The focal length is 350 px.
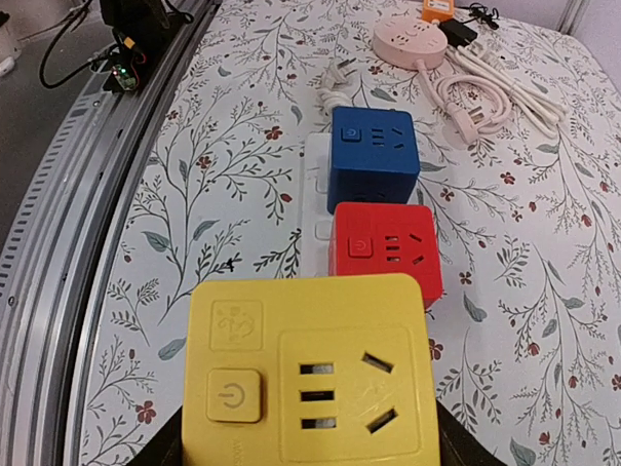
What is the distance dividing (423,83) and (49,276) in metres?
0.472

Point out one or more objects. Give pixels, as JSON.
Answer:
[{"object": "coiled white cable", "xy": [479, 91]}]

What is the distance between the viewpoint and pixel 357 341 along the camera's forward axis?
0.078 metres

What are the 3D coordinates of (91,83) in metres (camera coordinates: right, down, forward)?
(-0.325, -0.223, 0.419)

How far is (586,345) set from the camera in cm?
23.8

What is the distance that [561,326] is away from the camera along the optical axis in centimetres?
24.8

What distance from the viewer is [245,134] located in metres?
0.352

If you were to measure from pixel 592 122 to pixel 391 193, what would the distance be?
0.396 m

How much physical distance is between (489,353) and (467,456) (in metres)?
0.211

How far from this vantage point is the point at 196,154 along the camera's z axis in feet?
1.122

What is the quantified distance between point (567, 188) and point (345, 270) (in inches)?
12.08

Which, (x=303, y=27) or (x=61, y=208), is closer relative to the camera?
(x=61, y=208)

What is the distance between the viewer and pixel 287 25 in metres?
0.460

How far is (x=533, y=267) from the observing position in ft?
0.906

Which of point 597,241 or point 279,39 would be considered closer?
point 597,241

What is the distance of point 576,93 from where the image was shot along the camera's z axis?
1.306ft

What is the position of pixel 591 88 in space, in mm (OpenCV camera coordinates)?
(459, -234, 409)

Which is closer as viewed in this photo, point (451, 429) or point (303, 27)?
point (451, 429)
